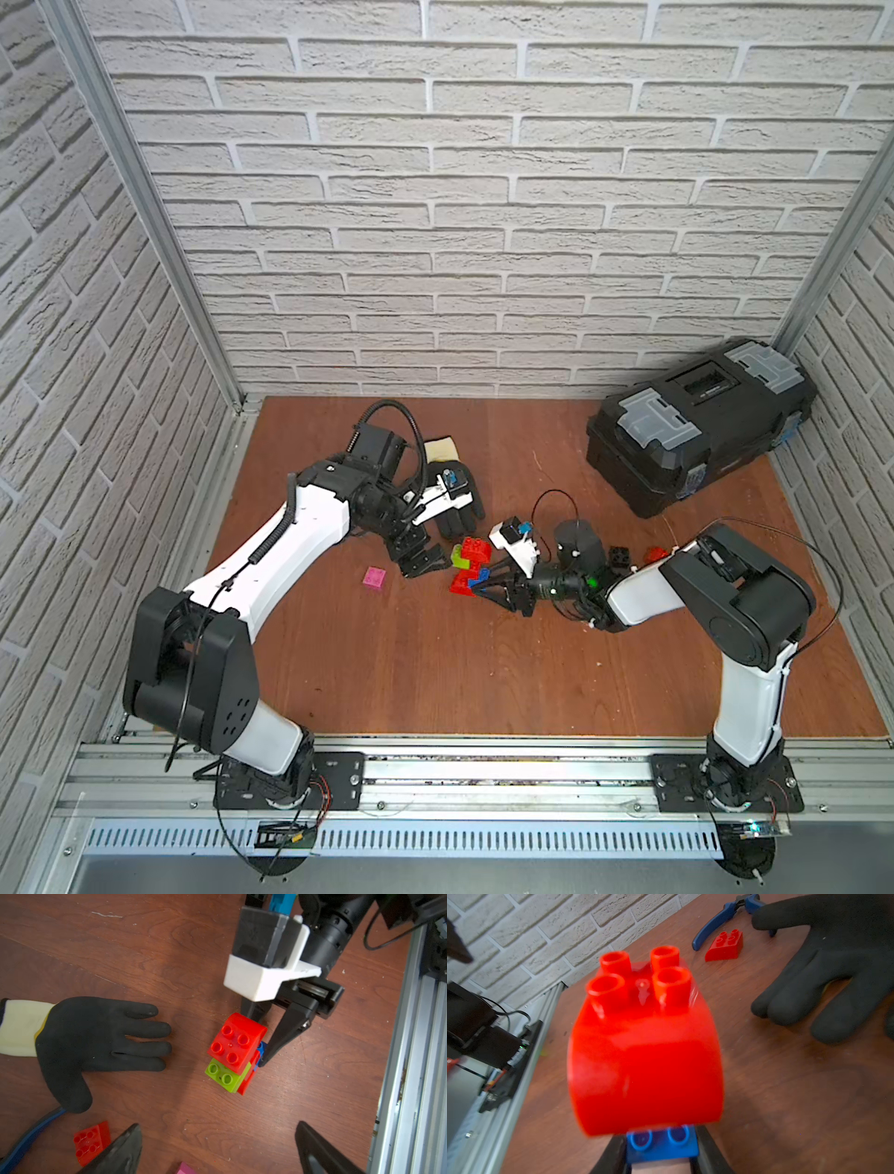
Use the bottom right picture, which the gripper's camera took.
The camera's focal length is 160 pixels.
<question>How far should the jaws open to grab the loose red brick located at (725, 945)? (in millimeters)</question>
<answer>42 mm.</answer>
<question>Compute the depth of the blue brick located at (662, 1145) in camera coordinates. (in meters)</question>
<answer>0.071 m.</answer>
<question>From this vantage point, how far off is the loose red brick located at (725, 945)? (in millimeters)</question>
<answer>211 mm.</answer>
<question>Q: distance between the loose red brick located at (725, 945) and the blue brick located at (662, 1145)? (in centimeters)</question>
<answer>22.6 cm.</answer>
